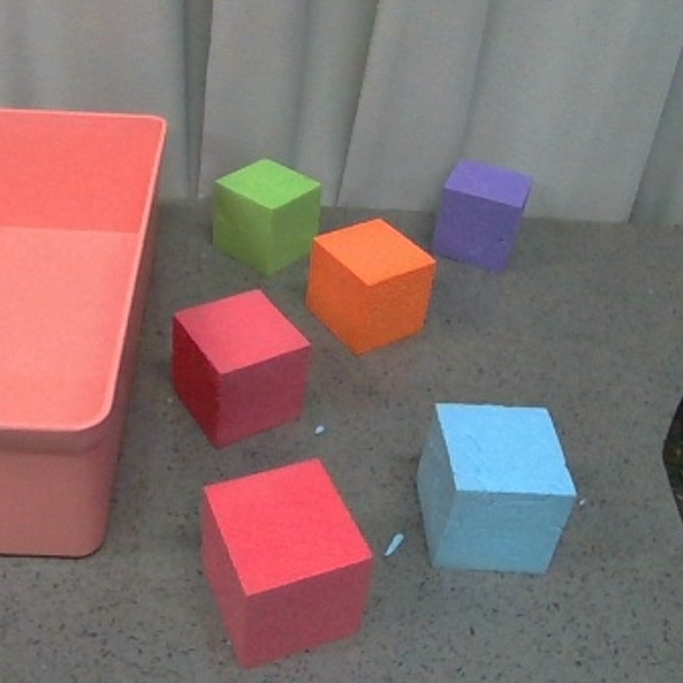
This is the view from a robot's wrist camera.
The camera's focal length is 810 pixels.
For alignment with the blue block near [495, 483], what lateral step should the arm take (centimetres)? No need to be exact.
The left/right gap between the gripper fingers and the blue block near [495, 483] measures 11 centimetres right.

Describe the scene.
Six coloured cubes sit on a speckled grey surface: two red, one orange, one green, one purple and one light blue. Part of a pink-red tub is on the left, and a pale grey curtain hangs behind. A few small light blue crumbs lie near the front cubes.

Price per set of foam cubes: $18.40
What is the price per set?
The price is $18.40 per set.

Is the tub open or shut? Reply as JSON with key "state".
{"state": "open"}

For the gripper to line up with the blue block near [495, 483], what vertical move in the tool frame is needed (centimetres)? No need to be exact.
Relative to where the jaws point in the wrist view, the blue block near [495, 483] is 21 centimetres down.

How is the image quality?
Slightly soft and grainy

